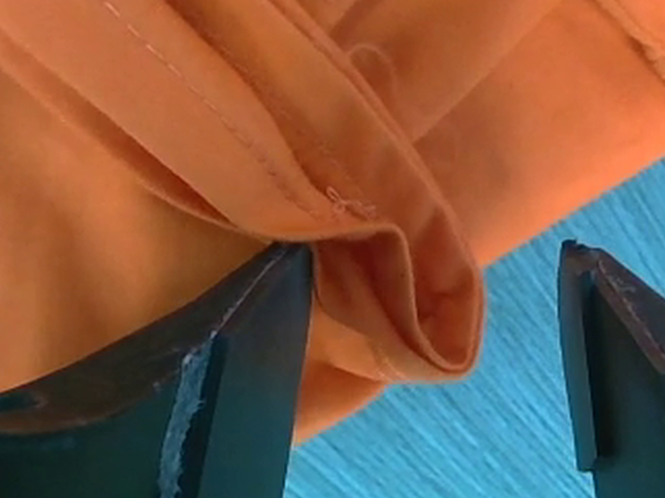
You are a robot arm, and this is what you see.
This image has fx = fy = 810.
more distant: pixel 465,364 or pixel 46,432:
pixel 465,364
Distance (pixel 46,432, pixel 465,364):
10.3 cm
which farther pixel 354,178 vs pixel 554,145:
pixel 554,145
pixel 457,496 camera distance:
21.0 cm
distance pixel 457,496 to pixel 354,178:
10.8 cm
